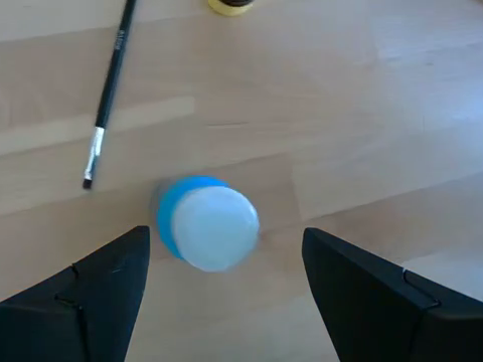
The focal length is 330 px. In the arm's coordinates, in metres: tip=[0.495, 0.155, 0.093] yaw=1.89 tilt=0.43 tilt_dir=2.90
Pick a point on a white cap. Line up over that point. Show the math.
White cap: pixel (215, 221)
Where the gripper would land: (225, 241)
Error right in the picture: about -0.005 m
Error up in the picture: about 0.008 m
Picture right, in the arm's axes = (cos(yaw), sin(yaw)) = (cos(1.89), sin(1.89)) = (-0.314, 0.949)
Picture up, in the arm's axes = (-sin(yaw), cos(yaw)) = (-0.949, -0.314)
Move = error right * picture right + error up * picture up = -0.005 * (-0.314, 0.949) + 0.008 * (-0.949, -0.314) = (-0.006, -0.007) m
New position = tip + move = (0.495, 0.155) + (-0.006, -0.007) = (0.489, 0.148) m
Distance to move = sqrt((-0.006)^2 + (-0.007)^2) = 0.009 m
Lined up before the move (within 0.02 m)? 0.009 < 0.02, so yes
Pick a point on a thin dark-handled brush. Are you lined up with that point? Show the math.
Thin dark-handled brush: pixel (106, 88)
Where the gripper would land: (225, 241)
Error right in the picture: about -0.041 m
Error up in the picture: about 0.076 m
Picture right, in the arm's axes = (cos(yaw), sin(yaw)) = (cos(1.89), sin(1.89)) = (-0.314, 0.949)
Picture up, in the arm's axes = (-sin(yaw), cos(yaw)) = (-0.949, -0.314)
Move = error right * picture right + error up * picture up = -0.041 * (-0.314, 0.949) + 0.076 * (-0.949, -0.314) = (-0.059, -0.063) m
New position = tip + move = (0.495, 0.155) + (-0.059, -0.063) = (0.436, 0.092) m
Distance to move = sqrt((-0.059)^2 + (-0.063)^2) = 0.086 m
Lined up (within 0.02 m)? 0.086 >= 0.02, so no
